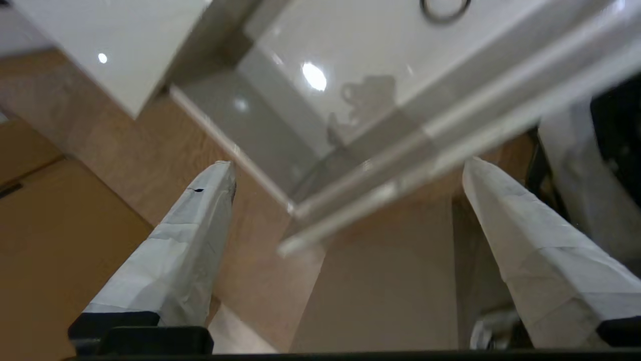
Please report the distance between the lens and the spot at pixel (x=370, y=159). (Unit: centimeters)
44.3 cm
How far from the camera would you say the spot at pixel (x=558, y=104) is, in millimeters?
284 mm
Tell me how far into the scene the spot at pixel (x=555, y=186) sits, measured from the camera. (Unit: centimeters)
70.5 cm
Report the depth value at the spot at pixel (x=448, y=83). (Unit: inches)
18.8 in
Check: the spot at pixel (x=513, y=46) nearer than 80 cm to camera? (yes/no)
yes
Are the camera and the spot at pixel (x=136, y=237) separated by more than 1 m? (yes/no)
yes
